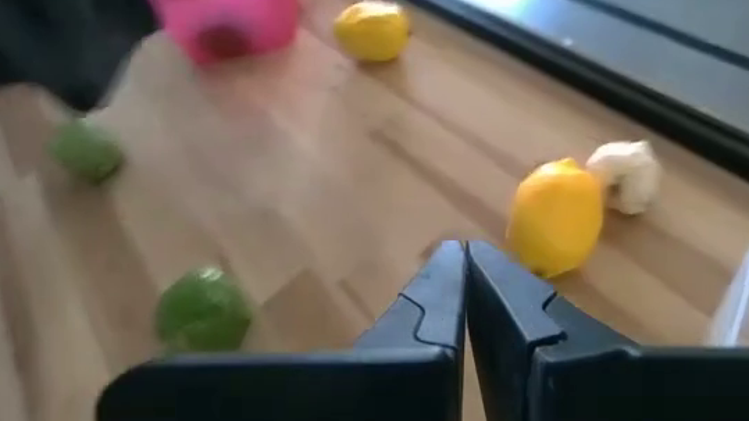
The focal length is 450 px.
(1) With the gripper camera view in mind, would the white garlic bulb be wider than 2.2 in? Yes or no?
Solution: no
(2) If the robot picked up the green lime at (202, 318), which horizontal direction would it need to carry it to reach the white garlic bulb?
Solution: right
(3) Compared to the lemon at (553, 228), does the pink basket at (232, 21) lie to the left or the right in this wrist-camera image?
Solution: left
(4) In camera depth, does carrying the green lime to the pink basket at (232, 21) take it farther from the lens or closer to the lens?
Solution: farther
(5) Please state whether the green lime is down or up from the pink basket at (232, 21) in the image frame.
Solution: down
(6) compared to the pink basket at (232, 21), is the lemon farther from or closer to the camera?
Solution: closer
